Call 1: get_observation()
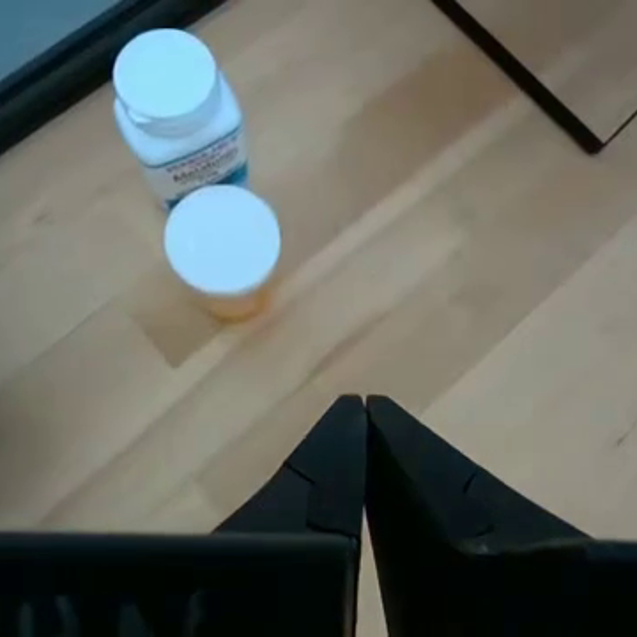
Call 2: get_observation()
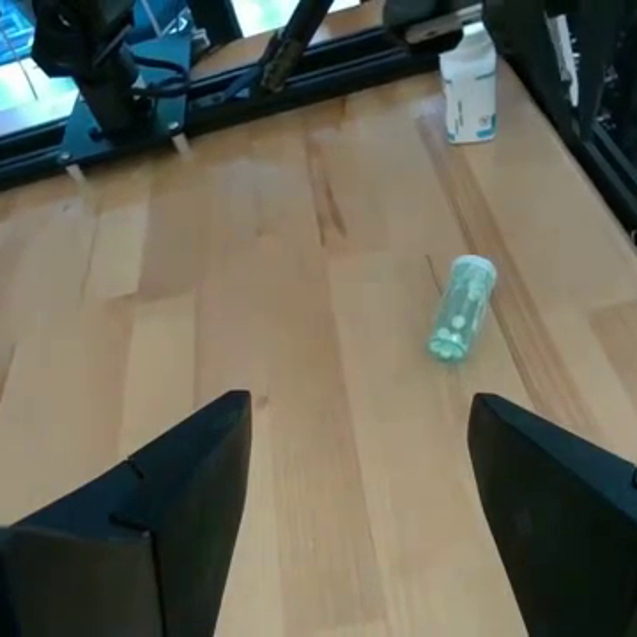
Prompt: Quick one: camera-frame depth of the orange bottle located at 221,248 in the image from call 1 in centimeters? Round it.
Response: 22 cm

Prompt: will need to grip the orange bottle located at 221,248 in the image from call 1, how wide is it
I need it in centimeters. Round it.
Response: 5 cm

